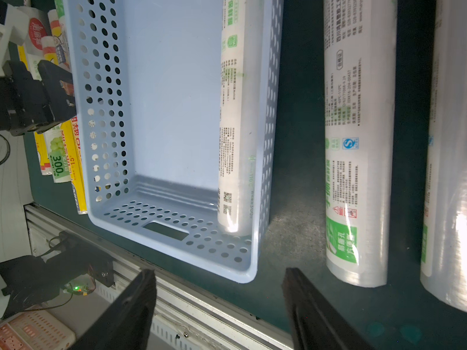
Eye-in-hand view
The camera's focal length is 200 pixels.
Q: Must the white roll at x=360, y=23 go left or right to be in the horizontal centre of the picture?
A: Left
Q: Is the basket at x=144, y=47 left or right of the fingertips from this viewpoint?
A: Left
Q: Camera-relative depth: does the white roll move closer or farther to get to the basket at x=144, y=47?
A: Farther
